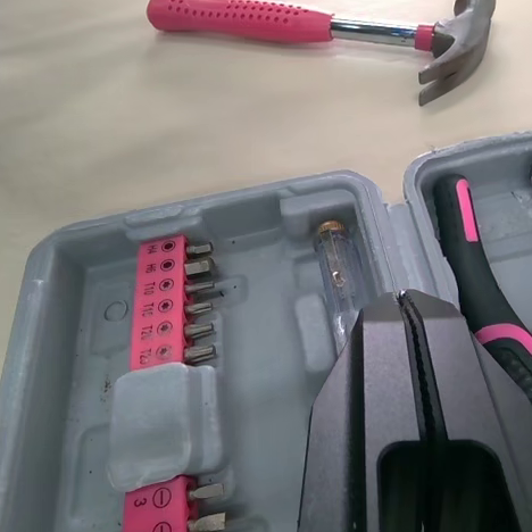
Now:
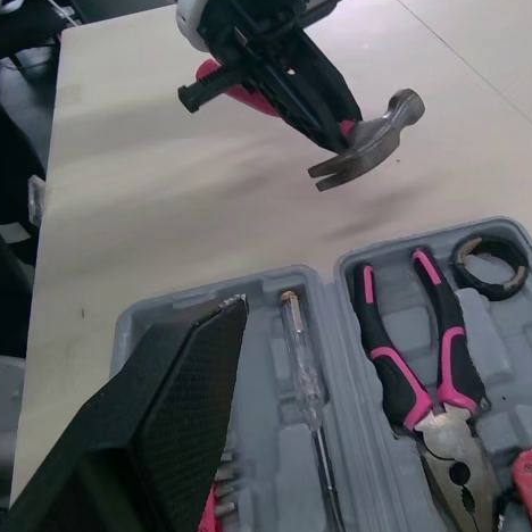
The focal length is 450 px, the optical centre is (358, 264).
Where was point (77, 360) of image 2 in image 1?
out of view
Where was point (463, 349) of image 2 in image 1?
out of view
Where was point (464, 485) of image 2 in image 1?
out of view
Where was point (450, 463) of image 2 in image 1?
out of view
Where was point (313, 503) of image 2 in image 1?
out of view
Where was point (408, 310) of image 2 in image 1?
out of view
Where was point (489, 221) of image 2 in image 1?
out of view
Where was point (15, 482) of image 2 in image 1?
out of view
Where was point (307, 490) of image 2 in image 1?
out of view
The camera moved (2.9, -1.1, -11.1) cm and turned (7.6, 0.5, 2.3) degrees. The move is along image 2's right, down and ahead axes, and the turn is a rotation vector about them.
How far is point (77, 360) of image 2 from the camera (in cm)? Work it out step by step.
Same point in image 1: out of view, so can't triangulate
Depth ≈ 26.7 cm
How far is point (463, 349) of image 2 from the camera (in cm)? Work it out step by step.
Same point in image 1: out of view, so can't triangulate
Depth ≈ 23.1 cm
